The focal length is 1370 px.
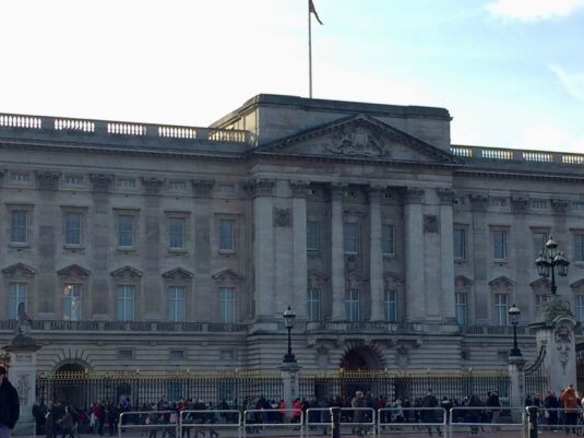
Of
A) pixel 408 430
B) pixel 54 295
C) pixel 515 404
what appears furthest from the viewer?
pixel 54 295

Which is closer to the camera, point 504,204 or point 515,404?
point 515,404

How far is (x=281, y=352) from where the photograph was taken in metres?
68.3

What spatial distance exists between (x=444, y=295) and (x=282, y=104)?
1336 cm

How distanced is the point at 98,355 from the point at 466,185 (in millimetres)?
22724

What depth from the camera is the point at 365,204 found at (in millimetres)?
72862

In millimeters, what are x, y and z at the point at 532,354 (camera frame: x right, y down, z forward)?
(13045, 7351, 74184)

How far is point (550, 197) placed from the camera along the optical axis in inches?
3066

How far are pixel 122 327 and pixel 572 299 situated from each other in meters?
26.0

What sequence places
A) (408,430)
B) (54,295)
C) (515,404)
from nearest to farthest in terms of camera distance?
(408,430)
(515,404)
(54,295)

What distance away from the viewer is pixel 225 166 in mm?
70849

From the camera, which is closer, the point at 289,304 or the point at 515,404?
the point at 515,404

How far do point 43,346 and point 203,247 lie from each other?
9867 millimetres

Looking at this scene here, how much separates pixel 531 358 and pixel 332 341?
1019 centimetres

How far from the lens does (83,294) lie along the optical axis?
6768cm

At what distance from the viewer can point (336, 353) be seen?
70.0 meters

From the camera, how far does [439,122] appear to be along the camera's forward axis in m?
74.3

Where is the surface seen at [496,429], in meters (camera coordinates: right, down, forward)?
(4.38, 4.52, 29.30)

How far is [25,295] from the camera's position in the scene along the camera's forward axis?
66.7 metres

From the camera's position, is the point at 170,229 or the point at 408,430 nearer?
the point at 408,430

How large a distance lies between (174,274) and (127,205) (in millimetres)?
4192

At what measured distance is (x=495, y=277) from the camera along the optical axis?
76.1 metres

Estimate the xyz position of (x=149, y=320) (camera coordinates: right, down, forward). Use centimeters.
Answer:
(-714, 507, 6844)
